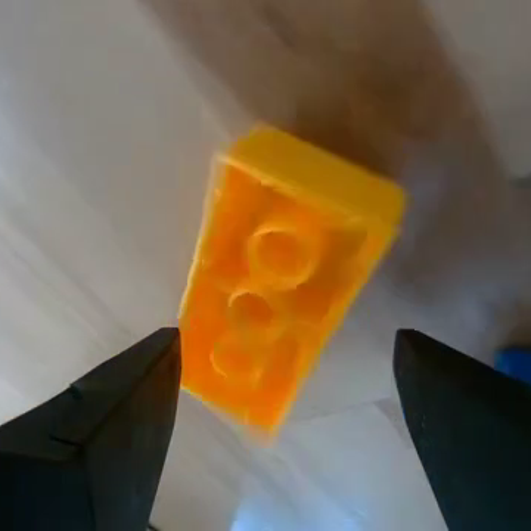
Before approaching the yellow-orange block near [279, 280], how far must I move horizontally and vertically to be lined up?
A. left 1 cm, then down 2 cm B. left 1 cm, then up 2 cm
B

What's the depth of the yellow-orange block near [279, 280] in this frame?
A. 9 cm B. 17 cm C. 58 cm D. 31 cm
A

